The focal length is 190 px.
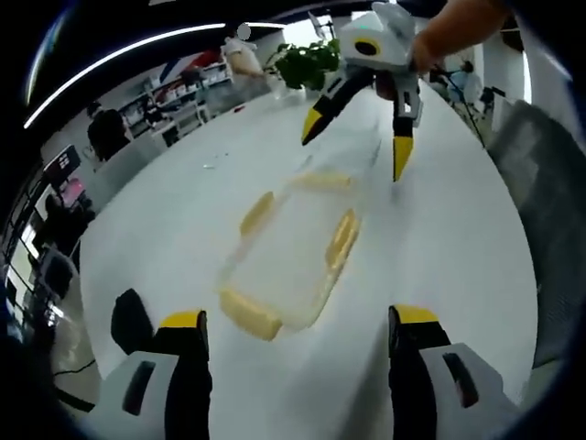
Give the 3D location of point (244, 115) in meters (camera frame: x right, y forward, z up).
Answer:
(-0.246, 0.773, 0.485)

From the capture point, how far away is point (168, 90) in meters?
2.92

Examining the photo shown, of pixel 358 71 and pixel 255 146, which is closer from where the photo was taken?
pixel 358 71

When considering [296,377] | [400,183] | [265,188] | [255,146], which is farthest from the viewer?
[255,146]

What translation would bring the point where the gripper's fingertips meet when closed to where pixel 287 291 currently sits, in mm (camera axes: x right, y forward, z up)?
(-7, 42, -13)

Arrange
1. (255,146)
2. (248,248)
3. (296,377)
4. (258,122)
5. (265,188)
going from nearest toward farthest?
(296,377), (248,248), (265,188), (255,146), (258,122)

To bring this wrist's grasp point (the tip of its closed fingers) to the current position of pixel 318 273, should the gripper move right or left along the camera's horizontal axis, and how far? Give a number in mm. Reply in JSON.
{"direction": "right", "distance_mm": 21}

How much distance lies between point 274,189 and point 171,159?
554 millimetres

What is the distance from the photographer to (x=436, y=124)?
36.9 centimetres

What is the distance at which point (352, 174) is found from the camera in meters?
0.27

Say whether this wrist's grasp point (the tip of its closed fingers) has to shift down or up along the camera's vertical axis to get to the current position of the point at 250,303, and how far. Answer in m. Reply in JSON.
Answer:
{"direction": "down", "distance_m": 0.024}

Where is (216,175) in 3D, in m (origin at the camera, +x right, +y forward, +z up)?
(-0.166, 0.365, 0.093)

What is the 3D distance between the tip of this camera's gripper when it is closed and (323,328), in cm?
4.4

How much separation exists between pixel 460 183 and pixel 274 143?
1.236 feet

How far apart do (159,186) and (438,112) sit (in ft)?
2.90

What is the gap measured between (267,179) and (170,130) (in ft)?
8.83

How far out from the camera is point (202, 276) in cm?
19.6

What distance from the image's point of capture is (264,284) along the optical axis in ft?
0.58

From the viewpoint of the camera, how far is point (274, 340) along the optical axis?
0.449 ft

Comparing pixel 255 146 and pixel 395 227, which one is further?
pixel 255 146

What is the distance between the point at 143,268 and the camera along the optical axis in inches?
8.88

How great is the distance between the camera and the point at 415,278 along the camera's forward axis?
5.73 inches

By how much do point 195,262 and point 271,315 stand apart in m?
0.13

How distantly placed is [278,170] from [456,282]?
0.30 meters

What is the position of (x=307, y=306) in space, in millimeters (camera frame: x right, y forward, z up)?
(8, 153, -72)

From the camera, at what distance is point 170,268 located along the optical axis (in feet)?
0.70

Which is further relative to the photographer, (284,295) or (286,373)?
(284,295)
